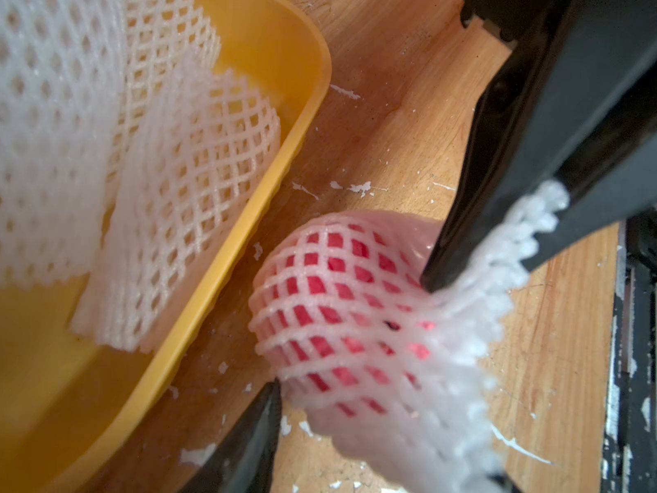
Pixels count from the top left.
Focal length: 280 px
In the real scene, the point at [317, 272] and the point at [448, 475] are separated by 5.9 centimetres, point to point.
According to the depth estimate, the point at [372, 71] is 25.6 centimetres from the camera.
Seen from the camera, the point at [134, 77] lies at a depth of 15.1 centimetres.
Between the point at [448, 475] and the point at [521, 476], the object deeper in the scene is the point at [521, 476].
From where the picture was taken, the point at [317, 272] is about 9.3 centimetres away.
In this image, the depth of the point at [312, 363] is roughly 8.4 centimetres.
